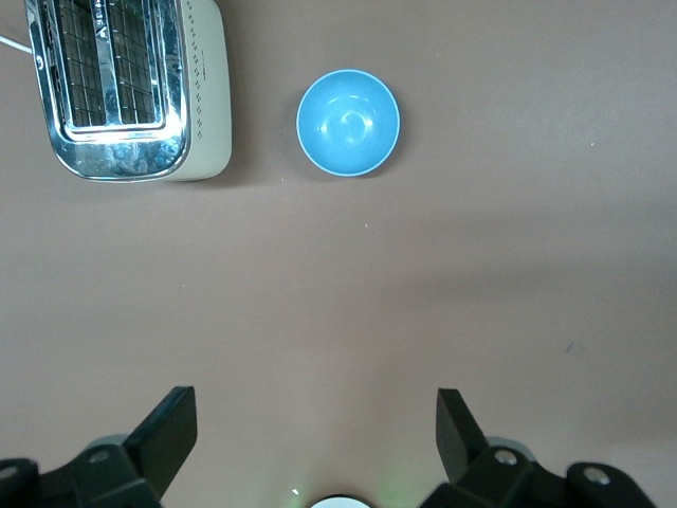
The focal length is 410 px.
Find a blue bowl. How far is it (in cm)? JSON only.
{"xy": [349, 113], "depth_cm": 57.5}
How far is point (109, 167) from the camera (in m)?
0.43
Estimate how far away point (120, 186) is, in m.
0.61
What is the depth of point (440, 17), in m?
0.56
